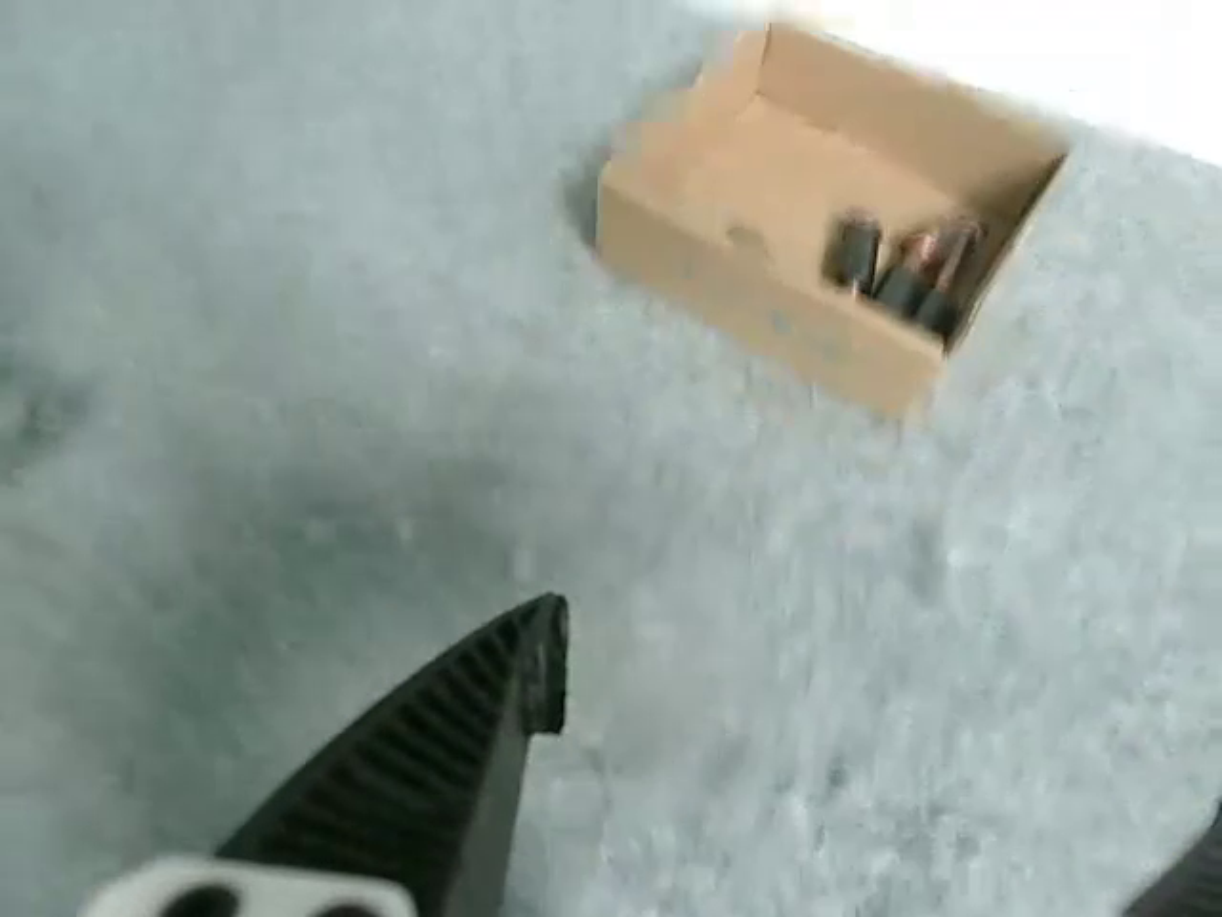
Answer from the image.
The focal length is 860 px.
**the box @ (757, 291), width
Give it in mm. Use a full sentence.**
The box @ (757, 291) measures 162 millimeters across.

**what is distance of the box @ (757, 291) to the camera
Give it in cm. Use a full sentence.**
Relative to the camera, the box @ (757, 291) sits at a depth of 33.2 centimeters.

